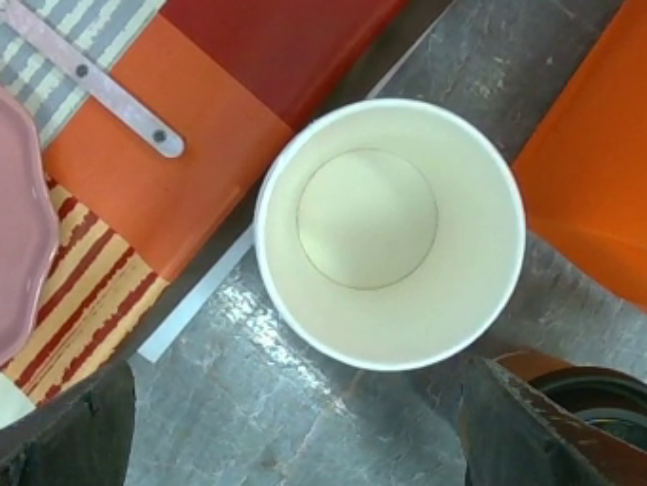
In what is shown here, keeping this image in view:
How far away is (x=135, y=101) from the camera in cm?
34.6

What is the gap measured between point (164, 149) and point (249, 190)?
0.044 m

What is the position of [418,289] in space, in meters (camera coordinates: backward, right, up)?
(-0.309, 0.039, -0.019)

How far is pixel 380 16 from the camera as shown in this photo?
34.4 cm

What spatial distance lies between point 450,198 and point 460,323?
0.220 feet

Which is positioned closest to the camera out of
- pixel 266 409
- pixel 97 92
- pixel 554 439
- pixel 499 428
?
pixel 554 439

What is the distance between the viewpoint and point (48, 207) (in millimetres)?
334

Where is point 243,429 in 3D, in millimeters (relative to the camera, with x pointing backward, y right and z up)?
(-369, -40, -94)

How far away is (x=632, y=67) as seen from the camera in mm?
286

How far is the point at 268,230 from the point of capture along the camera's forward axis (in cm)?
25.0

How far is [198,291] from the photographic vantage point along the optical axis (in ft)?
1.185

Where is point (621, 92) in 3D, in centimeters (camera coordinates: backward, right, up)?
(-28.1, 11.0, 5.6)

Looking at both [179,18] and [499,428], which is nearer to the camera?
[499,428]

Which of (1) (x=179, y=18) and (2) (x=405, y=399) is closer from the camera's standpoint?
(1) (x=179, y=18)

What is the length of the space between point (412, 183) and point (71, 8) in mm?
177

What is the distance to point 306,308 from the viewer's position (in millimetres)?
266

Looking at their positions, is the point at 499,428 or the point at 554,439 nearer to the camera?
the point at 554,439

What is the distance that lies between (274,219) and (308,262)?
0.219 feet

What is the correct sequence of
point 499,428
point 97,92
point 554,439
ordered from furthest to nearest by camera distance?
point 97,92 > point 499,428 > point 554,439

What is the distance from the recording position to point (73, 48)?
34.3 centimetres

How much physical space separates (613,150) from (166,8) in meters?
0.209

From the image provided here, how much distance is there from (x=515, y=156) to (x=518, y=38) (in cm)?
5.5

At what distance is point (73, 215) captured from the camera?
0.354m
